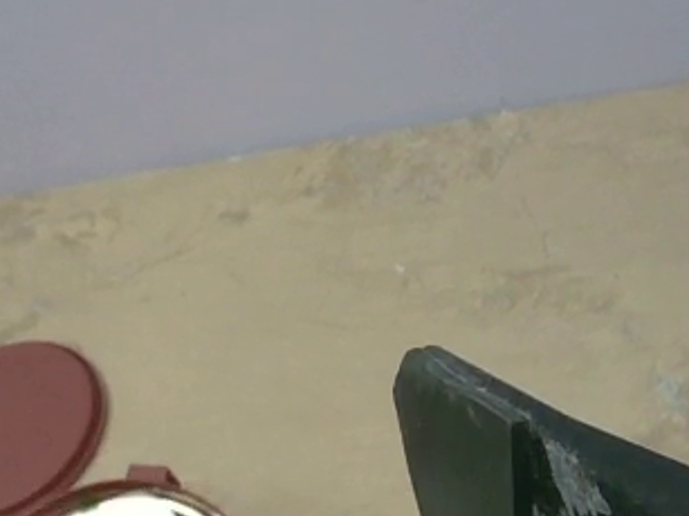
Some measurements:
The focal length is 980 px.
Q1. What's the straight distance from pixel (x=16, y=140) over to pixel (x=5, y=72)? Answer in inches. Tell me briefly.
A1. It's about 2.5 inches.

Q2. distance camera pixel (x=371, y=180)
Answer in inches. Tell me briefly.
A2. About 29.2 inches from the camera.

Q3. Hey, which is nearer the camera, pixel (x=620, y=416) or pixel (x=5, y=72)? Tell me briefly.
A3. Pixel (x=620, y=416).

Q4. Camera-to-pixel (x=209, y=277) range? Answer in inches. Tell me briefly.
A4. Estimated at 27.9 inches.

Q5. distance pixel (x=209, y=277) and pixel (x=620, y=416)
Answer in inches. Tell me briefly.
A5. It comes to 11.6 inches.

